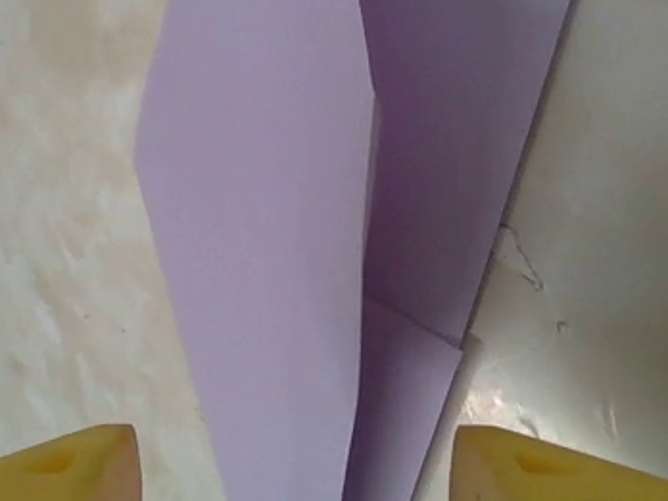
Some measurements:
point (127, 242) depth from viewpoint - 191 mm.
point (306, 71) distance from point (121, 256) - 74 mm.
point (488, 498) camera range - 82 mm.
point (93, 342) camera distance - 202 mm.
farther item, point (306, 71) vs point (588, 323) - Point (306, 71).
